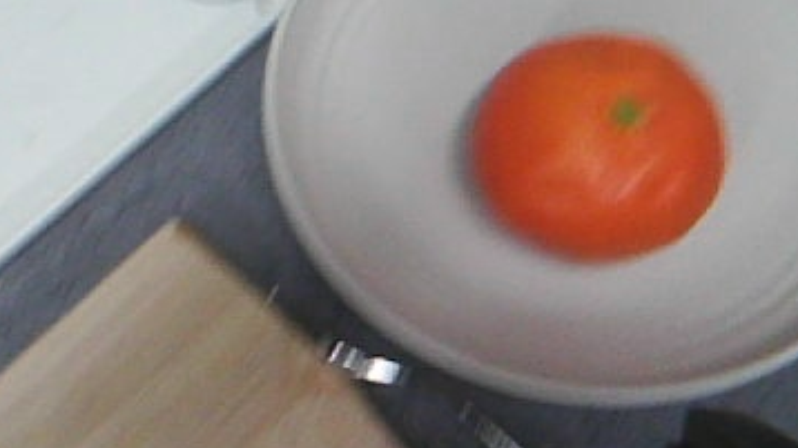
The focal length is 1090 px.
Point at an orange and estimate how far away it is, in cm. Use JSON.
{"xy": [596, 134], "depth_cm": 29.7}
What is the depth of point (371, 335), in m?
0.345
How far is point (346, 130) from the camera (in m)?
0.362
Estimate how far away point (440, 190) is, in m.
0.354
